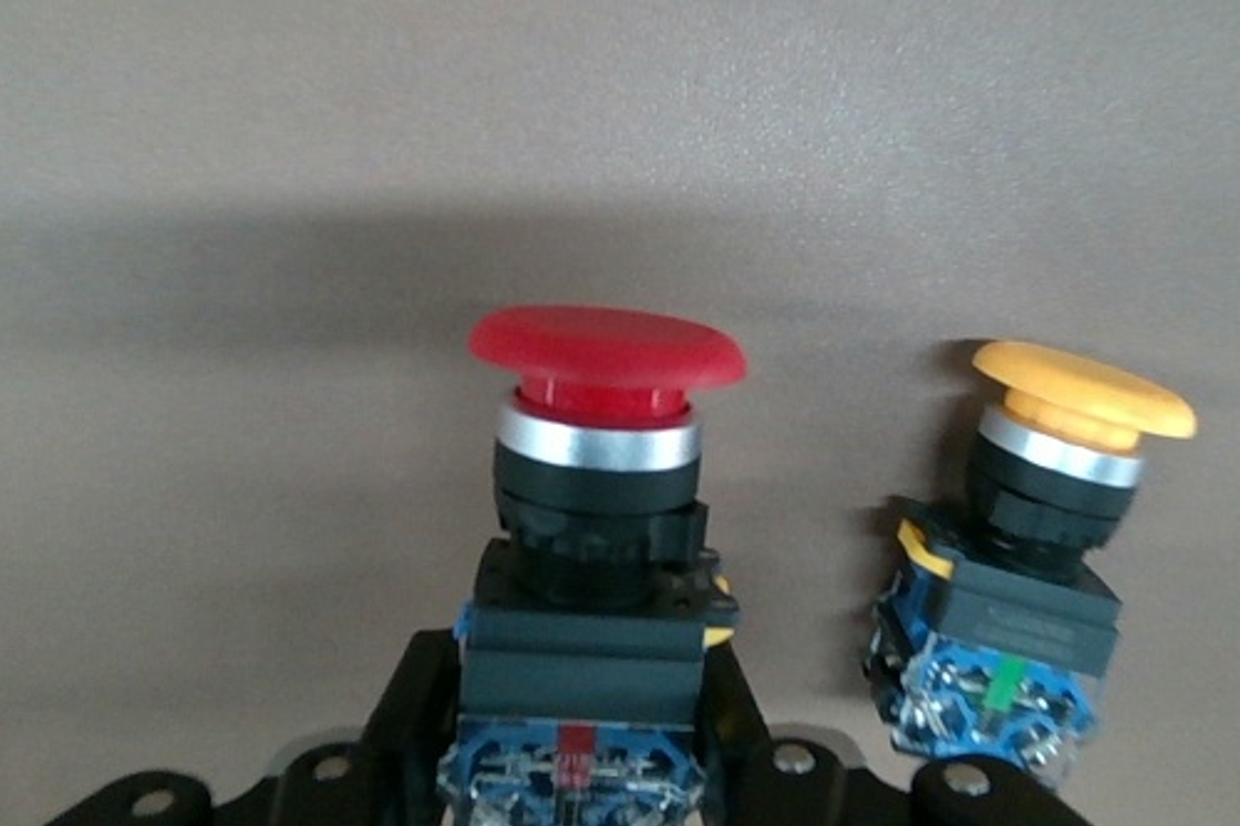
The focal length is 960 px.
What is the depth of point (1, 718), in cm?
20.3
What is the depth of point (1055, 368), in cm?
17.0
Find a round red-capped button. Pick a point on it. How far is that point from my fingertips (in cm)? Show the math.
Where the fingertips would meet: pixel (572, 680), depth ≈ 16.4 cm
Round red-capped button: pixel (598, 365), depth ≈ 12.3 cm
Ahead = object depth - fingertip depth = 12.3 - 16.4 = -4.1 cm
Right of the fingertips ≈ 0.6 cm
Down from the fingertips ≈ -5.5 cm
Total distance = √(ahead² + right² + down²) = √((-4.1)² + 0.6² + (-5.5)²) = 6.9 cm
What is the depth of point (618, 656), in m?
0.127
